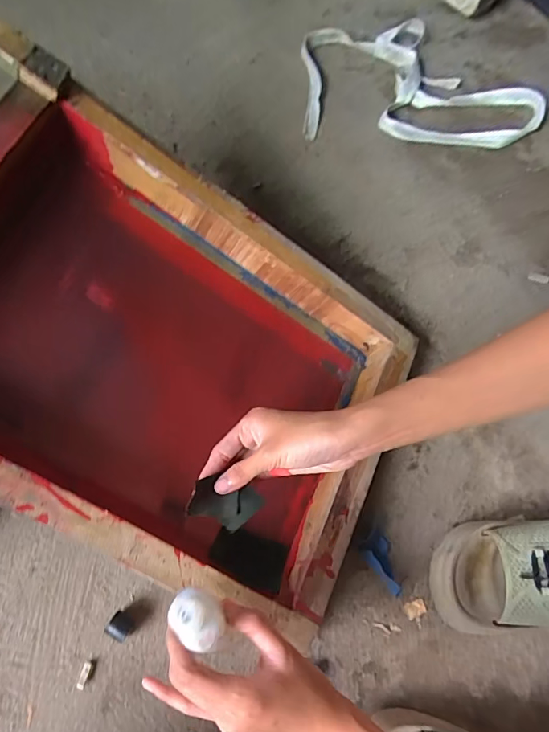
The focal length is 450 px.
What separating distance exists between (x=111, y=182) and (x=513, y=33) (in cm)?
75.3

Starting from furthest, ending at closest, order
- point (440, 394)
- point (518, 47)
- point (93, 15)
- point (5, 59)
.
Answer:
1. point (93, 15)
2. point (518, 47)
3. point (5, 59)
4. point (440, 394)

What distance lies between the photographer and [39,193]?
15.52 inches

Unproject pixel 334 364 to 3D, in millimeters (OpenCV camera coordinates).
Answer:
(61, 7, 527)

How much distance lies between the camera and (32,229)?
1.297 feet

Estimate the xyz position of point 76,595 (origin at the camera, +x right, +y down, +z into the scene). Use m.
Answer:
(-0.191, 0.223, 0.374)

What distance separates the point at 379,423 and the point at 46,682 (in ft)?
1.211

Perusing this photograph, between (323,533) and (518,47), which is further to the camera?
(518,47)

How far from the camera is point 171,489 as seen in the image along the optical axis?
382 mm

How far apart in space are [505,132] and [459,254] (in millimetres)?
226

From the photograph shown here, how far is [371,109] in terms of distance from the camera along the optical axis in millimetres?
797

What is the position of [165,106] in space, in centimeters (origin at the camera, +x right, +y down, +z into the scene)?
(-17.2, -36.7, 73.9)

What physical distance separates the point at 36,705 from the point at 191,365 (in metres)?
0.355

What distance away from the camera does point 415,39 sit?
871mm

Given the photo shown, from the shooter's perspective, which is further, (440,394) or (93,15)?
(93,15)

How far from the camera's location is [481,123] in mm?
799

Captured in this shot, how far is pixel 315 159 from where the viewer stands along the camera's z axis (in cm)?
72.2

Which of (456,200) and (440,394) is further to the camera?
(456,200)

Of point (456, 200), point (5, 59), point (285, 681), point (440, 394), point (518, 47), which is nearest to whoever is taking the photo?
point (285, 681)

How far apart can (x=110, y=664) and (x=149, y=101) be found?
0.780m

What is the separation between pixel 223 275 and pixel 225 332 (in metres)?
0.061

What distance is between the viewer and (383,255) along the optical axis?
0.645 m

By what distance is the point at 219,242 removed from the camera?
49.6cm
